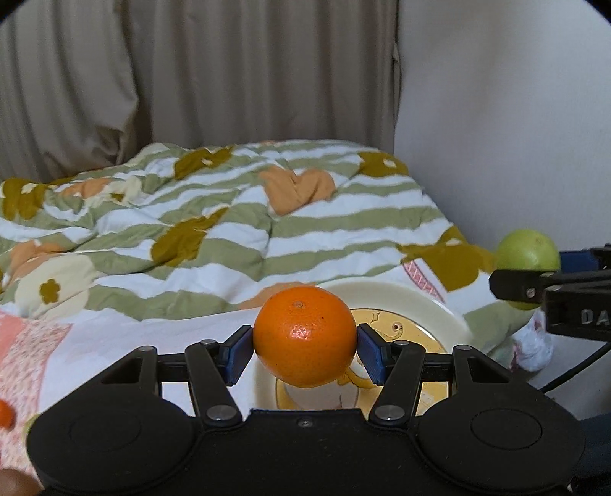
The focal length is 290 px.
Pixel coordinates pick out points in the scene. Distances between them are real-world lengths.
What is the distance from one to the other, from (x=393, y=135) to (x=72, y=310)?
1.348 meters

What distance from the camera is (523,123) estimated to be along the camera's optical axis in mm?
499

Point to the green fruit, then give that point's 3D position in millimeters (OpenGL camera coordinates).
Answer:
[527,256], at (131, 6, -131)

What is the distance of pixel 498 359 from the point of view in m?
0.491

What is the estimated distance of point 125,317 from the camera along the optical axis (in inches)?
18.53

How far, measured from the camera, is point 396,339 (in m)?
0.255

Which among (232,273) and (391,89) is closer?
(232,273)

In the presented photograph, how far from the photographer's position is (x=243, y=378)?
0.232 m

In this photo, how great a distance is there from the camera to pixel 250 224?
0.642 m

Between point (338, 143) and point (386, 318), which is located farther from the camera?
point (338, 143)

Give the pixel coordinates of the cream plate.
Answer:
(401,294)

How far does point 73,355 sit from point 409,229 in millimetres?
719

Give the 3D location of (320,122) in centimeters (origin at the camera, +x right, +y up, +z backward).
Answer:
(7.1, 67.3, -121.7)

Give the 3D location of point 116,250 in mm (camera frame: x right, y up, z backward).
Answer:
(-470, 38, -596)

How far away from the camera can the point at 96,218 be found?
681 millimetres

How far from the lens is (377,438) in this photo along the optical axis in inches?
2.09

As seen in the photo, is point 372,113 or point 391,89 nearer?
point 391,89

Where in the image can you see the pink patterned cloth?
(23,351)

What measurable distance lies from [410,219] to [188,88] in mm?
1034

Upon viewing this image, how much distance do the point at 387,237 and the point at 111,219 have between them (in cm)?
75.5
